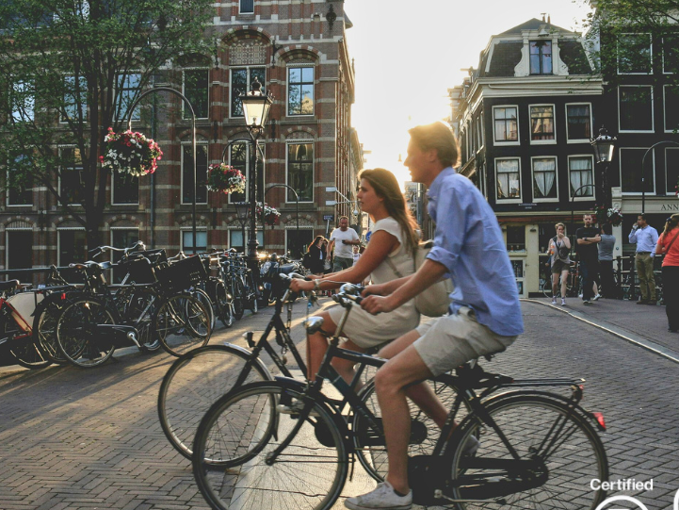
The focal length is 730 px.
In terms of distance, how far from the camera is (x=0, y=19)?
89.8 feet

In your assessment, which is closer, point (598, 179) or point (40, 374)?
point (40, 374)

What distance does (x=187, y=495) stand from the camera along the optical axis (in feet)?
12.5

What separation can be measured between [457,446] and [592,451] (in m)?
0.58

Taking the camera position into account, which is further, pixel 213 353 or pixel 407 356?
pixel 213 353

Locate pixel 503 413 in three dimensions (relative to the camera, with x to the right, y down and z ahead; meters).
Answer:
(0.69, 0.67, 3.03)

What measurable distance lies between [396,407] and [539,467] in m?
0.68

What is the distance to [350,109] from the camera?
56409 millimetres

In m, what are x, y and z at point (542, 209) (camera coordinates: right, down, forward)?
(10.56, -2.35, 37.15)

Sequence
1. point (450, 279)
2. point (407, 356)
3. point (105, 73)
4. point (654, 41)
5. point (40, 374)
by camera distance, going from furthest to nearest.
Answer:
point (105, 73), point (654, 41), point (40, 374), point (450, 279), point (407, 356)

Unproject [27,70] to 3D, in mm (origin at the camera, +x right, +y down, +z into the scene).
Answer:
(-10977, -6520, 26614)

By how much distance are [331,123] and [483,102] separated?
31.2 feet

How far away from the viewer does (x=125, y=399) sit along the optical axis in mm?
6324

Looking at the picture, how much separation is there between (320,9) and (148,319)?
93.2 feet

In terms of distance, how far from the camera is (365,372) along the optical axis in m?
3.45

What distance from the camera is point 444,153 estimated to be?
3195mm

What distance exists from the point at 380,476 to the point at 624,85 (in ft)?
119

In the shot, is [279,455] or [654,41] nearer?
[279,455]

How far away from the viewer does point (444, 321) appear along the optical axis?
2.98 meters

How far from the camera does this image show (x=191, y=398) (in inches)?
162

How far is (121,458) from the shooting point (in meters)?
4.51

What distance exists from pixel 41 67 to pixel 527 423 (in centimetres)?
2719

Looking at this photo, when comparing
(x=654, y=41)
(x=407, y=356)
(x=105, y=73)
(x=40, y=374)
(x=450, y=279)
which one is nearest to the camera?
(x=407, y=356)
